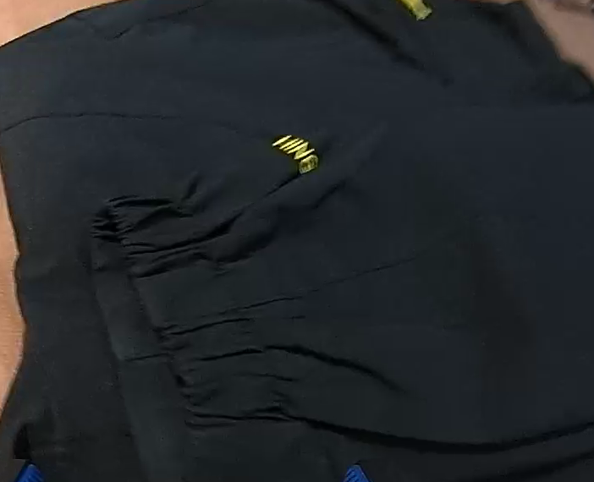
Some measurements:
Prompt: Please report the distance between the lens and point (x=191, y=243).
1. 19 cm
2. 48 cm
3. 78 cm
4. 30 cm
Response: 1

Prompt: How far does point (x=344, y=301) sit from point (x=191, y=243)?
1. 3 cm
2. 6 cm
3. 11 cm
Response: 2

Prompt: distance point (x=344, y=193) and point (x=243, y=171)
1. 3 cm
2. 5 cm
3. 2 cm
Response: 2

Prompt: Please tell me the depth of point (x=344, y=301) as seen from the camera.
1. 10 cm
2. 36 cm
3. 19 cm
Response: 3

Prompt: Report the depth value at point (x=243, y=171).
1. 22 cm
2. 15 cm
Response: 1

